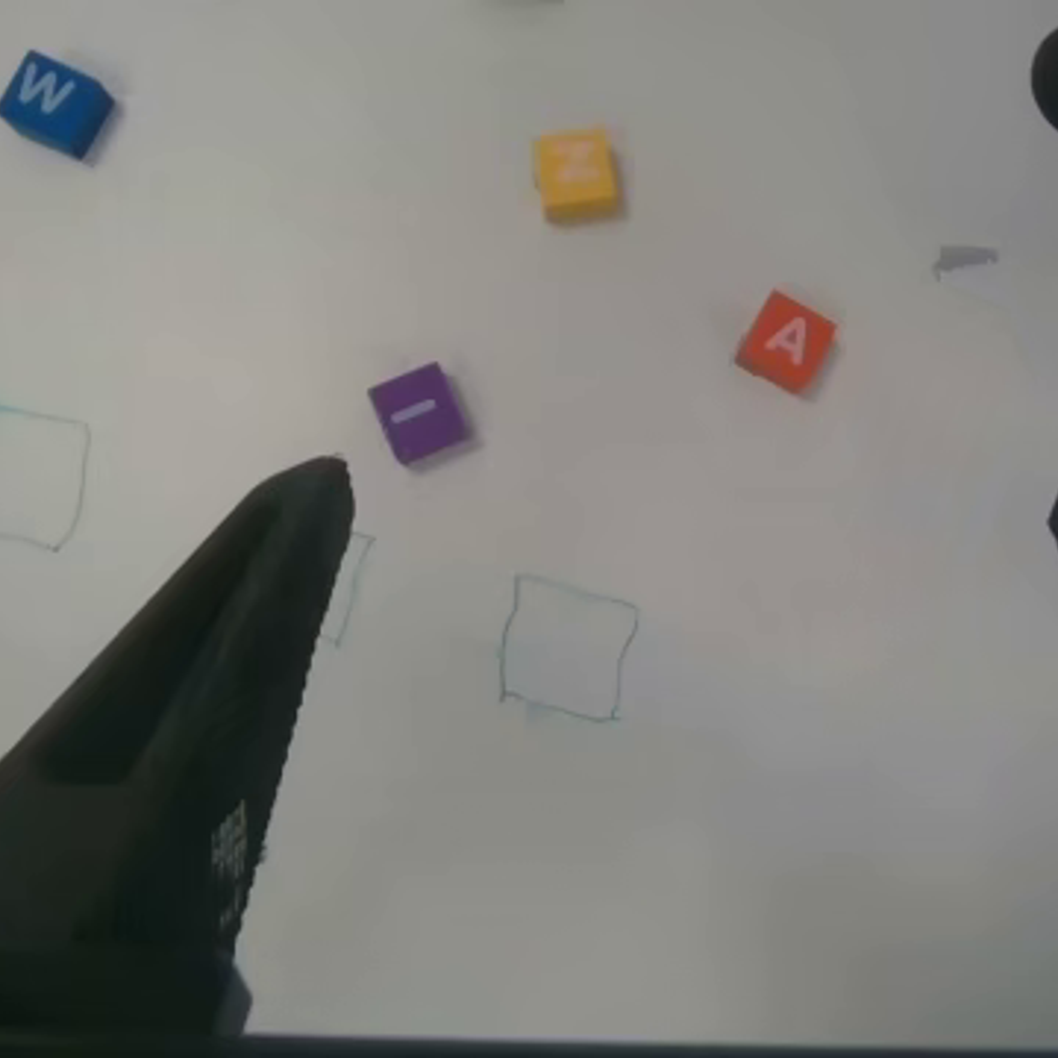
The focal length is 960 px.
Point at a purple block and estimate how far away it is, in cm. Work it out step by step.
Pixel: (415, 407)
Endpoints: (403, 377), (435, 450)
Apparent size = √((435 − 403)² + (450 − 377)²) = 80 px
Actual size ≈ 3.0 cm
Depth = focal length × actual size / apparent size = 960 × 3.0 / 80 = 36.0 cm
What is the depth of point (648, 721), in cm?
37.8
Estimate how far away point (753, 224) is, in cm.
40.1
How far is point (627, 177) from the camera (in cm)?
39.9
